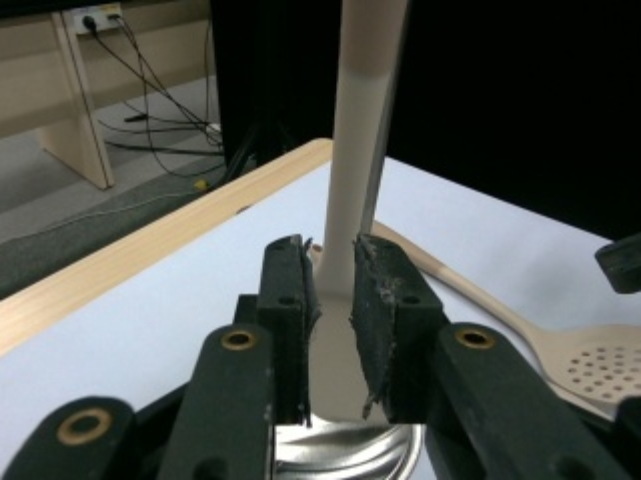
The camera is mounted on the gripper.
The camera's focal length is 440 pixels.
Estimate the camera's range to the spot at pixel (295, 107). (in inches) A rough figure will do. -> 55in.
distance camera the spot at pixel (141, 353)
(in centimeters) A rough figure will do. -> That's 35cm.
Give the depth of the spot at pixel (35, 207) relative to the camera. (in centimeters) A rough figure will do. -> Estimated at 138cm.
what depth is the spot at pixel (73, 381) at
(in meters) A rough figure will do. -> Estimated at 0.33m.
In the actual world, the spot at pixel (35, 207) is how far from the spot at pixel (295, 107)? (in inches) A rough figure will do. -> It's about 36in.
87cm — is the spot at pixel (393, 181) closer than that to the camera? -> Yes
